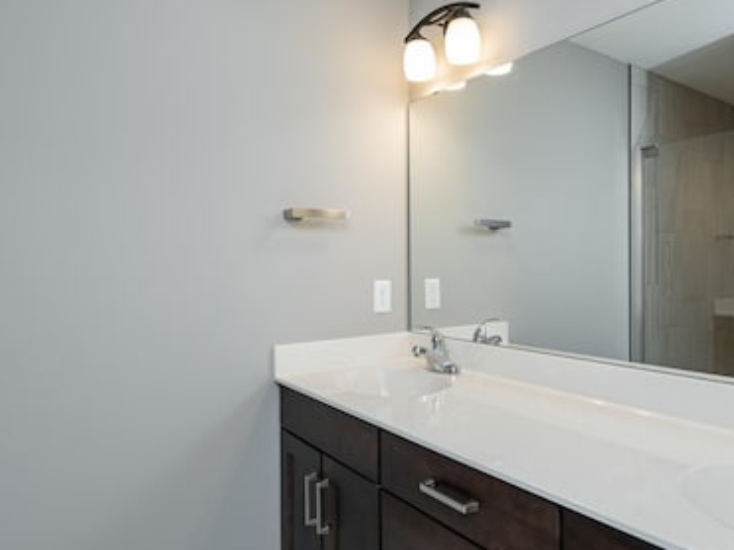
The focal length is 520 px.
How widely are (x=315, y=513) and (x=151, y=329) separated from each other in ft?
2.45

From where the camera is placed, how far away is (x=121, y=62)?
61.8 inches

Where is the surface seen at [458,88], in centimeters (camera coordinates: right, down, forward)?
(35, -71, 192)

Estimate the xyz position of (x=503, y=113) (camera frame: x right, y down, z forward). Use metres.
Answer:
(0.49, -0.57, 1.79)

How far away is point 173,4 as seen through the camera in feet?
5.36

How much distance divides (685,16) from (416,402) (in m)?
1.24

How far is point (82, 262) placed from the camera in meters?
1.54

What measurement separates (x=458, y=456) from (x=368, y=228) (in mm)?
1118

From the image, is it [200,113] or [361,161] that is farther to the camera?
[361,161]

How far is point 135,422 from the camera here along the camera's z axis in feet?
5.32

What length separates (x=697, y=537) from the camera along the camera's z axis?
0.71m

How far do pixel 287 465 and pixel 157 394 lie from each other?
49 centimetres

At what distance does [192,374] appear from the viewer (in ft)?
5.58

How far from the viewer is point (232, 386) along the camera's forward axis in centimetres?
177

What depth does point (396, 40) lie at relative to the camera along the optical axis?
2077mm

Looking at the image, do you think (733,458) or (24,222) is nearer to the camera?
(733,458)

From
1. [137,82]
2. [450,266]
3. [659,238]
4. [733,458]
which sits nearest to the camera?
[733,458]

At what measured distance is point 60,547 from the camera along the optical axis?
153 centimetres

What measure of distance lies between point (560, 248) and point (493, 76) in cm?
66

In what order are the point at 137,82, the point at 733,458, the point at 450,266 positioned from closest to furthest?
the point at 733,458 < the point at 137,82 < the point at 450,266

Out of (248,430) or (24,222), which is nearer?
(24,222)

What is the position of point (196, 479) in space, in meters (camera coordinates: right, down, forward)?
(-0.53, 0.64, 1.72)

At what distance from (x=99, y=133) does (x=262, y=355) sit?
839mm
